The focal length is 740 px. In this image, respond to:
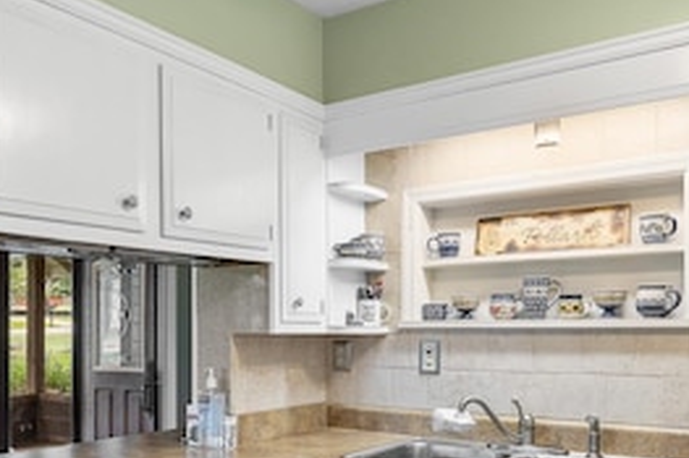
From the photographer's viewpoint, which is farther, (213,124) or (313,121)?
(313,121)

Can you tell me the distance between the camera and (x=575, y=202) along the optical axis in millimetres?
2942

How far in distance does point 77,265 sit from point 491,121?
283 cm

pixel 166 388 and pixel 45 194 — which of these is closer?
pixel 45 194

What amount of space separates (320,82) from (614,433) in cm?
178

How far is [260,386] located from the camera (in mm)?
2895

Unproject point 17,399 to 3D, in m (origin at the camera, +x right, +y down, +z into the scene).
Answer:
(-2.42, 1.25, 5.10)

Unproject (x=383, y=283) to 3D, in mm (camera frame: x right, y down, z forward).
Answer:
(157, 252, 3252)

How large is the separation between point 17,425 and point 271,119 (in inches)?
143

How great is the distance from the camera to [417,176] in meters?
3.22

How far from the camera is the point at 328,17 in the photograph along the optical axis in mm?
3233

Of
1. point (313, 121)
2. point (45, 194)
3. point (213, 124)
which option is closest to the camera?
point (45, 194)

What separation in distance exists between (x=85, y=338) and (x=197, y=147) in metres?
2.34

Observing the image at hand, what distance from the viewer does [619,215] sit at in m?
2.84

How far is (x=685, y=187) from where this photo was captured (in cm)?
269

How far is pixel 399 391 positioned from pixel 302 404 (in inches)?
16.4

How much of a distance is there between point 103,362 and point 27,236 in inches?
93.7

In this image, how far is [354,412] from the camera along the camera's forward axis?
10.4ft

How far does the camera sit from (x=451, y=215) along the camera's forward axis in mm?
3180

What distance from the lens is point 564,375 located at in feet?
9.28

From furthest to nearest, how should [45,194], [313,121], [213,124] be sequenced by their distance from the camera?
1. [313,121]
2. [213,124]
3. [45,194]

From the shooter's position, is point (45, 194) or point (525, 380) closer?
point (45, 194)

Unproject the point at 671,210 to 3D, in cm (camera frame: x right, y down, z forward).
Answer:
(112, -4, 276)
